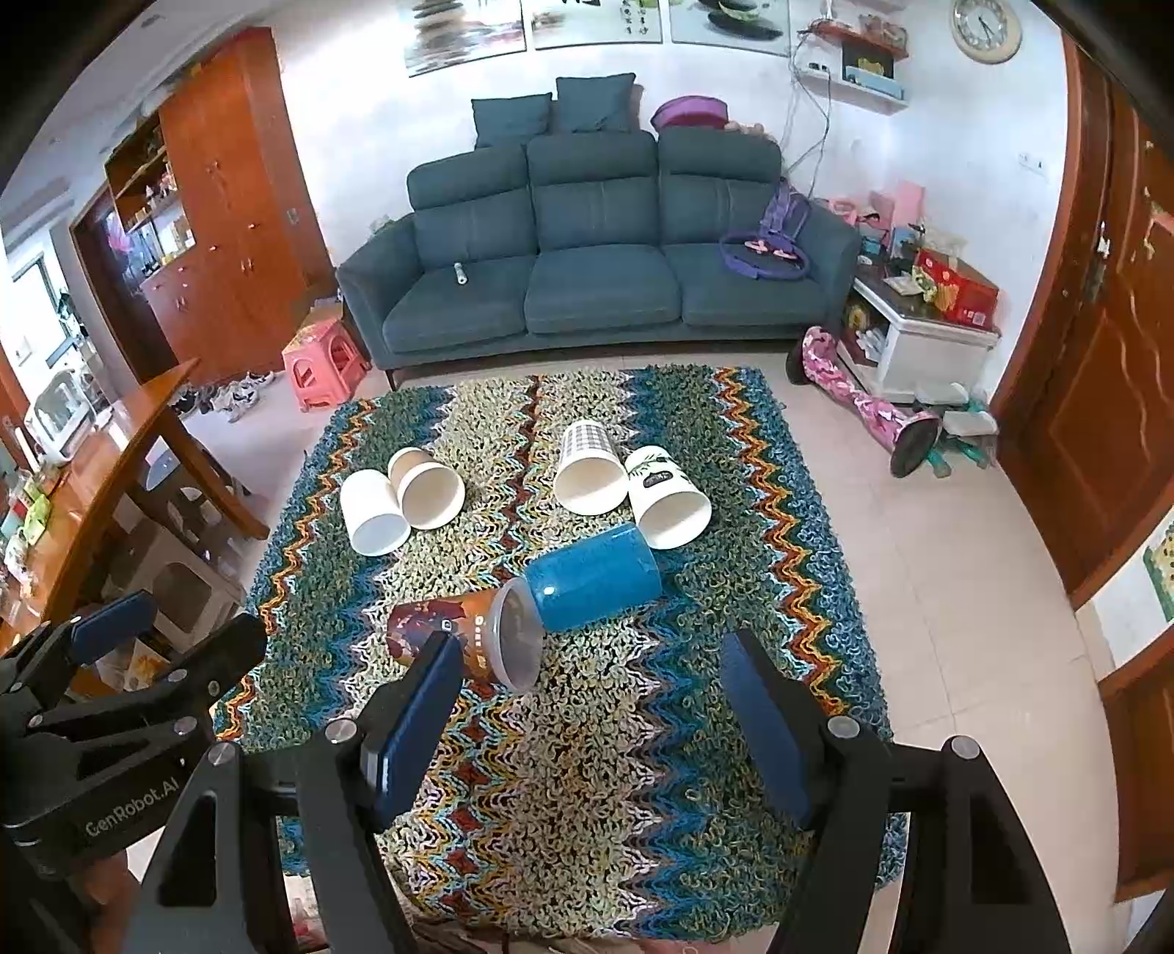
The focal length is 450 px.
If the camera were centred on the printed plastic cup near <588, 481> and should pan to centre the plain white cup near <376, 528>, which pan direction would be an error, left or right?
right

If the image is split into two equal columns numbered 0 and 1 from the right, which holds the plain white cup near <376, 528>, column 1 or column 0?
column 1

